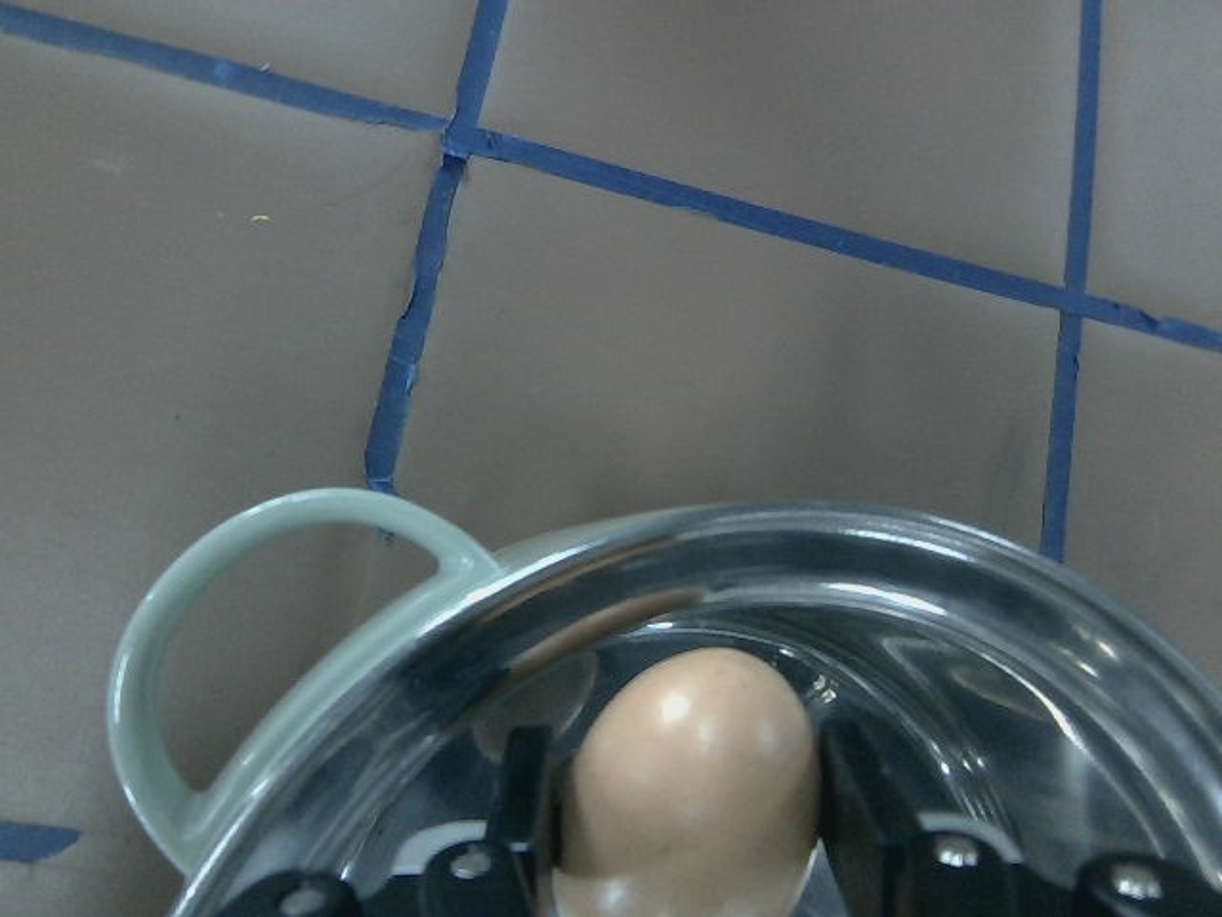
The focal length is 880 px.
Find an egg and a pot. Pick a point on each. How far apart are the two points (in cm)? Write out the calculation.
Egg: at (690, 797), depth ~ 14.4 cm
Pot: at (1054, 725), depth ~ 20.2 cm
Difference in the image plane ~ 8.9 cm
Depth difference = 20.2 - 14.4 = 5.8 cm
Straight-line distance = sqrt(difference in the image plane**2 + depth difference**2) = sqrt(8.9**2 + 5.8**2) = 10.6 cm
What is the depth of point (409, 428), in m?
0.282
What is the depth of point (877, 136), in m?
0.338
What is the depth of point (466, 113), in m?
0.304
